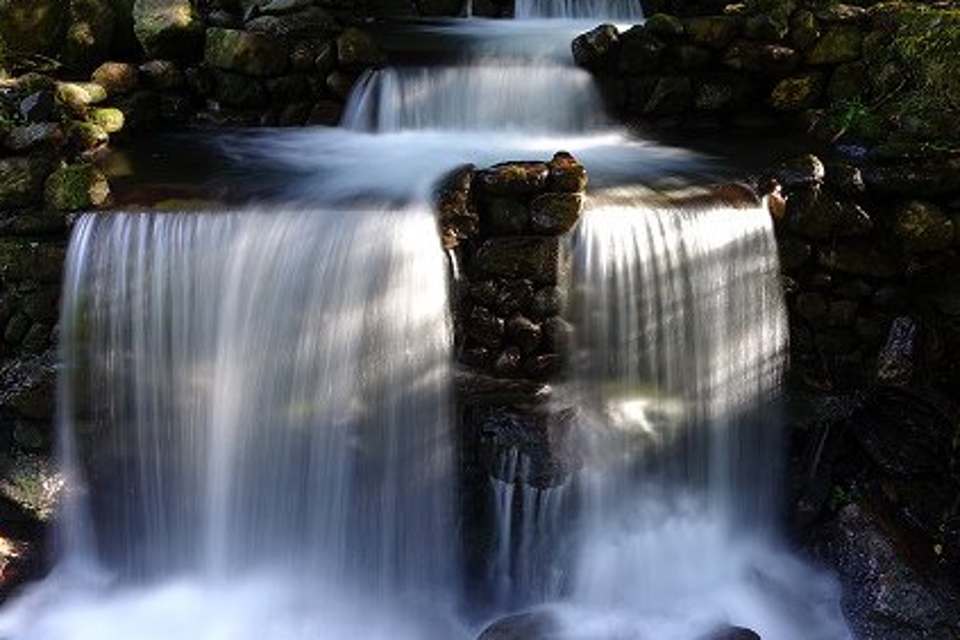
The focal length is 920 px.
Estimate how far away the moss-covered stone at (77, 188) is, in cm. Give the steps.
Edges: (44, 188), (111, 188)
Actual span ≈ 36.4 cm
Span in the image = 111 - 44 = 67 px
Distance = focal length · actual span / span in the image = 920 · 36.4 / 67 = 499.8 cm
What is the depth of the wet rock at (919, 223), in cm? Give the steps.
Edges: (892, 226), (954, 226)
Actual span ≈ 35.2 cm
Span in the image = 954 - 892 = 62 px
Distance = focal length · actual span / span in the image = 920 · 35.2 / 62 = 522.3 cm
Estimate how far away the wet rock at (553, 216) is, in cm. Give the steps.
Edges: (529, 211), (581, 211)
Actual span ≈ 27.0 cm
Span in the image = 581 - 529 = 52 px
Distance = focal length · actual span / span in the image = 920 · 27.0 / 52 = 477.7 cm
